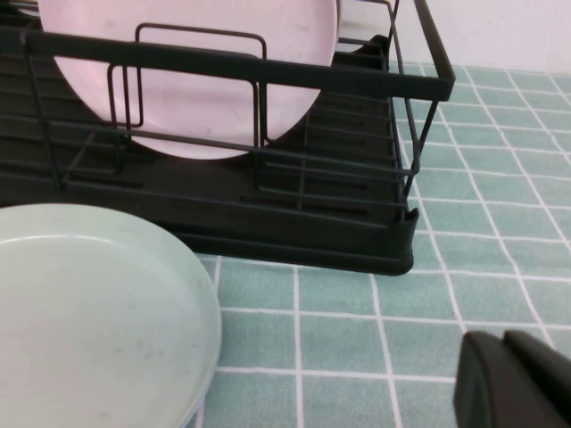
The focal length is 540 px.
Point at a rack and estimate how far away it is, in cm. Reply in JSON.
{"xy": [316, 196], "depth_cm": 36.6}
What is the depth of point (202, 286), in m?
0.305
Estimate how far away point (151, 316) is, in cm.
30.3
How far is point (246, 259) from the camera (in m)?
0.352
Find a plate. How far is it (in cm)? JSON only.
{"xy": [111, 325], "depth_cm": 29.8}
